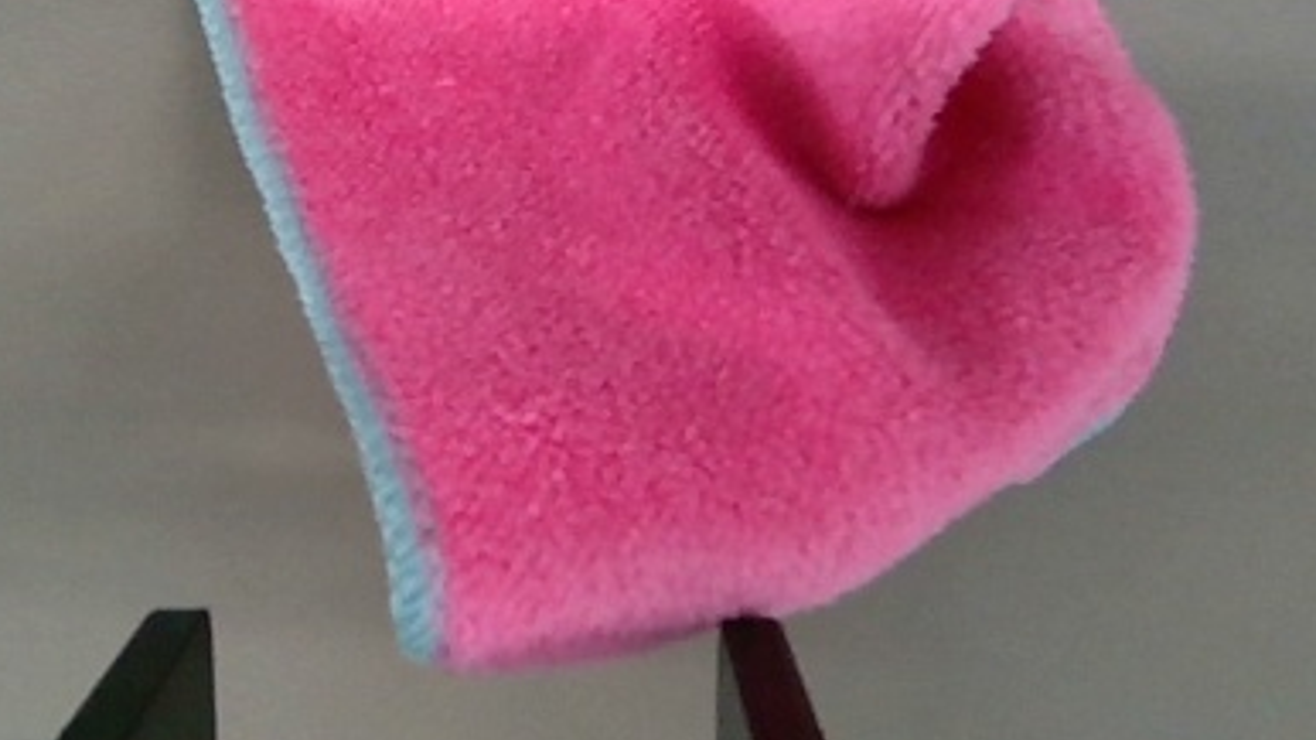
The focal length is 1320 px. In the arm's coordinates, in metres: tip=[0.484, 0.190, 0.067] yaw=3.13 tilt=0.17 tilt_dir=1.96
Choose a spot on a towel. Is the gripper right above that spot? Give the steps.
Towel: at (714, 158)
Where the gripper would land: (468, 430)
Error right in the image ≈ 0.036 m
Error up in the image ≈ 0.057 m
Image right, in the arm's axes = (cos(yaw), sin(yaw)) = (cos(3.13), sin(3.13)) = (-1.000, 0.012)
Image up, in the arm's axes = (-sin(yaw), cos(yaw)) = (-0.012, -1.000)
Move = error right * image right + error up * image up = 0.036 * (-1.000, 0.012) + 0.057 * (-0.012, -1.000) = (-0.037, -0.057) m
New position = tip + move = (0.484, 0.190) + (-0.037, -0.057) = (0.447, 0.133) m
Length of the move = sqrt((-0.037)^2 + (-0.057)^2) = 0.068 m
Lined up (within 0.02 m)? 0.068 >= 0.02, so no
